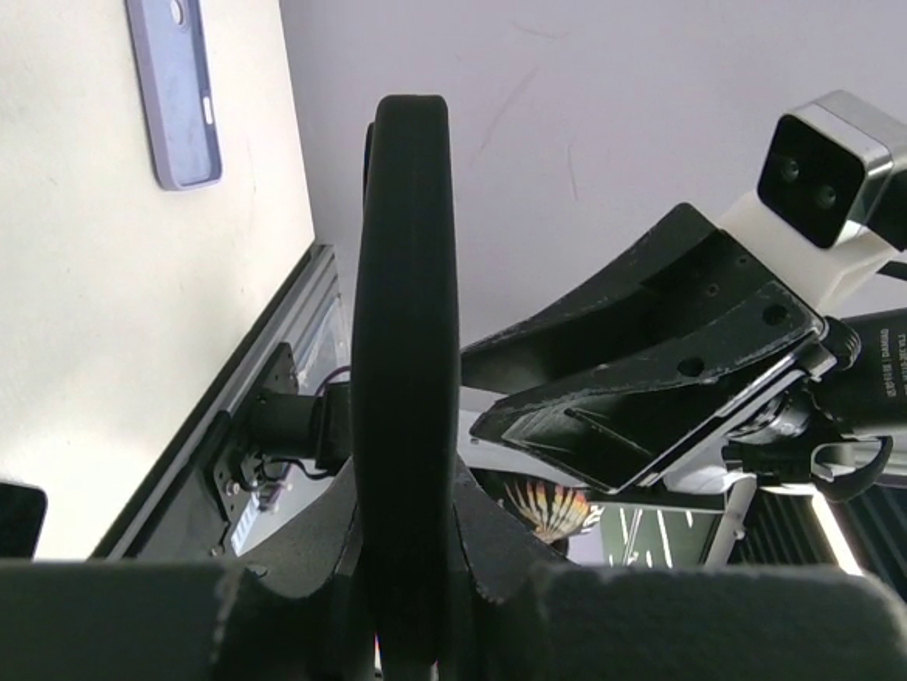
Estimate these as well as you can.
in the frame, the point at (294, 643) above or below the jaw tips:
Below.
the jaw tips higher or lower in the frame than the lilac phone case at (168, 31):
Lower.
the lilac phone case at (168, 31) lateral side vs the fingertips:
Left.
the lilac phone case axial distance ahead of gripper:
14.1 inches.
